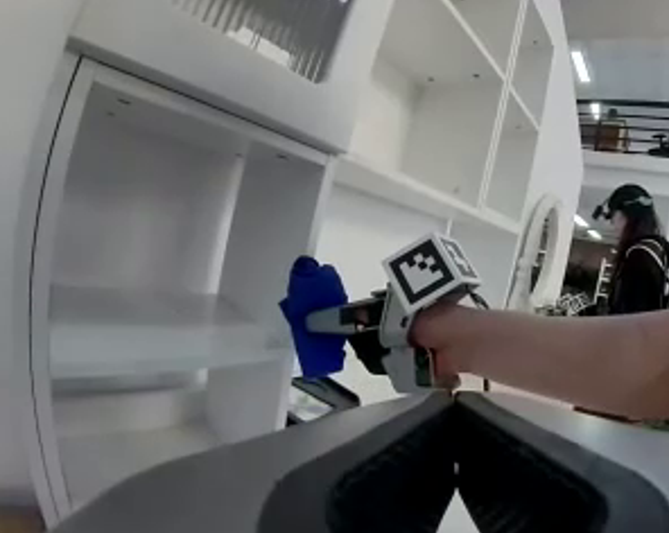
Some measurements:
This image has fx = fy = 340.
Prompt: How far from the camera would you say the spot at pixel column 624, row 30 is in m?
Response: 2.79 m

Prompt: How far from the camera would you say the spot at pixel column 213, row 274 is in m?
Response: 0.60 m

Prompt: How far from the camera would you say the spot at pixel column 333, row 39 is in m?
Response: 0.35 m

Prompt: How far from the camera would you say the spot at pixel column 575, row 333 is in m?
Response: 0.26 m

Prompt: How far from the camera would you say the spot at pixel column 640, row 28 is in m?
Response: 2.62 m

